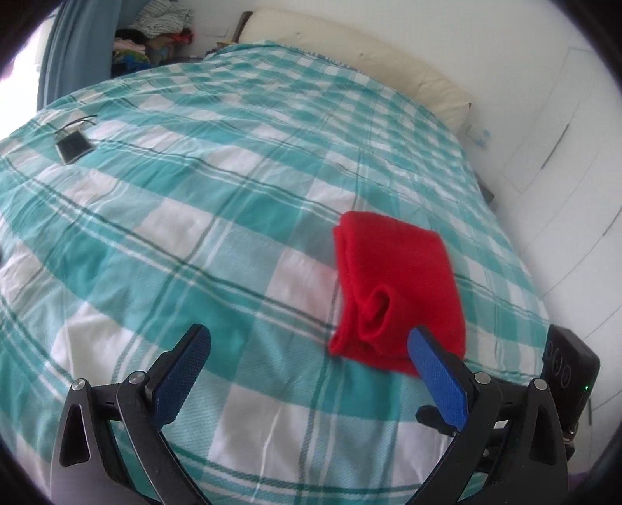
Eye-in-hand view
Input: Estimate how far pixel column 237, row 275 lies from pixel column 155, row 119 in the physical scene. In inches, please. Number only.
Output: 17.1
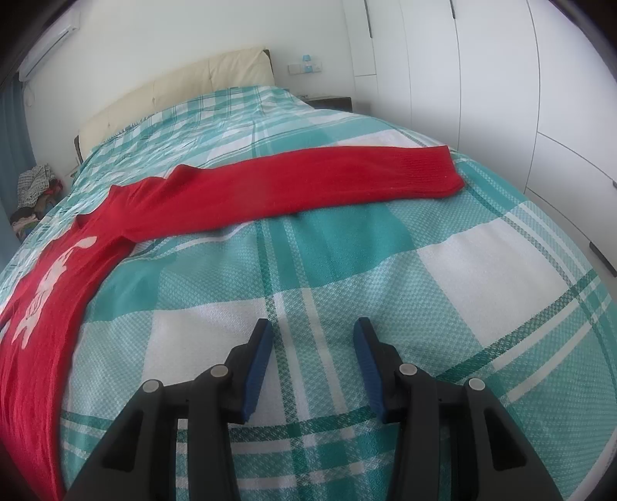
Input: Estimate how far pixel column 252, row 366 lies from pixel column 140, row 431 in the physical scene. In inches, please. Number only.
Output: 1.8
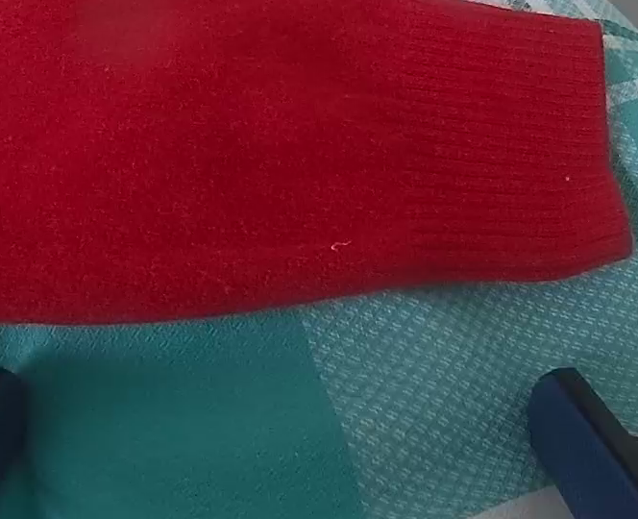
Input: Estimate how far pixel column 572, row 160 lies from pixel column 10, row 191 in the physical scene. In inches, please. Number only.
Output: 4.5
